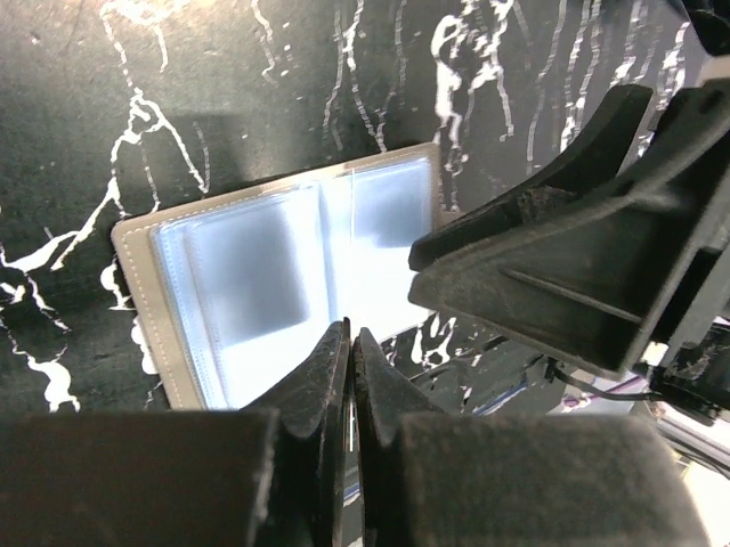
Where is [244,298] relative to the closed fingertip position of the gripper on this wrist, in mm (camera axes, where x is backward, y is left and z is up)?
(-48, 48, 9)

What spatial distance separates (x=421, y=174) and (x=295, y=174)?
7.5 cm

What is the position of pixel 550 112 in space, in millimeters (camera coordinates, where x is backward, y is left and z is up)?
(-295, -128, 109)

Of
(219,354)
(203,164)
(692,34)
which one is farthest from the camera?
(692,34)

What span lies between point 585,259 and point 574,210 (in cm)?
1.7

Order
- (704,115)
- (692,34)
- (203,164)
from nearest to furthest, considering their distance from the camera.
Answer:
(704,115) → (203,164) → (692,34)

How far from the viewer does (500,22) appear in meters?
0.238

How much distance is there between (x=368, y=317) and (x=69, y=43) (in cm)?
17.7

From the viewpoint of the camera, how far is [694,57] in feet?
1.318

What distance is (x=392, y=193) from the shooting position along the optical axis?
22.8 cm

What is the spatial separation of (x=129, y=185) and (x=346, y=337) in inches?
3.76

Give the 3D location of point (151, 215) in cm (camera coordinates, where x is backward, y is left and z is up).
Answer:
(-16.3, 7.5, 2.2)

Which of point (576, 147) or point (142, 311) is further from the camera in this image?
point (576, 147)

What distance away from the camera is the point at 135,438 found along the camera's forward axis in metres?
0.033

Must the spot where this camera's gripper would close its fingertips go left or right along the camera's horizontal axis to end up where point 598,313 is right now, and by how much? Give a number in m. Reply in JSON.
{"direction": "right", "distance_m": 0.086}

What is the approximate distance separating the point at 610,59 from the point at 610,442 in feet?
1.215

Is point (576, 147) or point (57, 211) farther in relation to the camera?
point (576, 147)

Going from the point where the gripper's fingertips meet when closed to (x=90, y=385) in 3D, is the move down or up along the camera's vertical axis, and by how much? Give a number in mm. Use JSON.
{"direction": "down", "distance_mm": 23}

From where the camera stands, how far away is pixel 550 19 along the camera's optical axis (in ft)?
0.859

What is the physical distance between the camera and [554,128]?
11.99 inches

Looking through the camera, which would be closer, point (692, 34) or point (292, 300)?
point (292, 300)

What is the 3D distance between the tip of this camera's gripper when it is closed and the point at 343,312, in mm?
88

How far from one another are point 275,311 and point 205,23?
0.120 meters

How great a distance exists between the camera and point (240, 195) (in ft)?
0.596

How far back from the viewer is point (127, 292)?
0.167 meters

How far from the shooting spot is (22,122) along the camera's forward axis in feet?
0.431

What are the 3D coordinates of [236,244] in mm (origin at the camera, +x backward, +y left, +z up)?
(-187, 50, 14)
